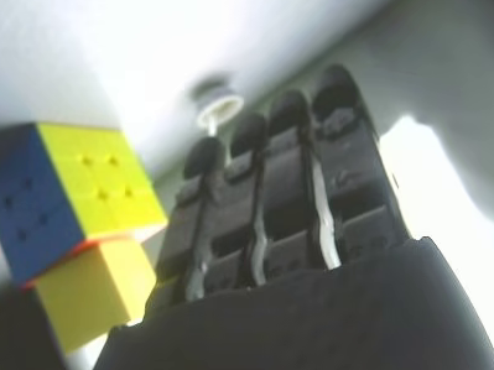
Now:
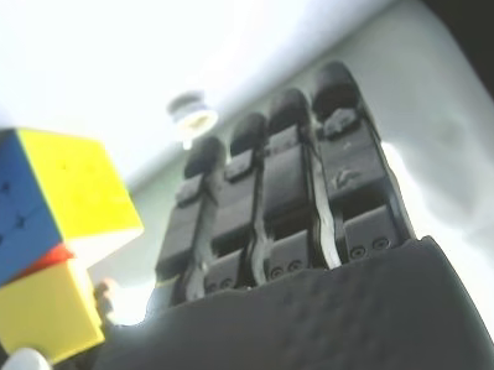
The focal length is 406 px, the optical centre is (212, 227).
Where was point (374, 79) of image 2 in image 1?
[414, 55]
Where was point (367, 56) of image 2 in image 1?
[404, 30]
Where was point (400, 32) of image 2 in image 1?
[443, 2]
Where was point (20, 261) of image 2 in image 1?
[44, 259]
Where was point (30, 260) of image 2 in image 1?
[54, 258]
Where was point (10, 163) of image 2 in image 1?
[31, 159]
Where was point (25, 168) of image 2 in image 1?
[46, 164]
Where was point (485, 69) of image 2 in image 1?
out of view
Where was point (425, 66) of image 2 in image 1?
[471, 38]
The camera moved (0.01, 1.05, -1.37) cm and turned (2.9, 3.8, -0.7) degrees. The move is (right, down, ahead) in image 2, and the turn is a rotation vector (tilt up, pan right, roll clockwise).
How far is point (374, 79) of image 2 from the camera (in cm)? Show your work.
Match in image 1: (414, 55)
Lens distortion: small
With the camera's turn undone = (414, 55) rotated by (-2.9, -3.8, 0.7) degrees = (380, 86)
Shift in y = 86 - 79 = 7 px, too small to triangulate
Estimated depth ≈ 39.9 cm
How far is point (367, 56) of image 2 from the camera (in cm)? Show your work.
Match in image 1: (404, 30)
Lens distortion: small
With the camera's turn undone = (404, 30) rotated by (-2.9, -3.8, 0.7) degrees = (370, 62)
Shift in y = 62 - 56 = 6 px, too small to triangulate
Estimated depth ≈ 40.0 cm
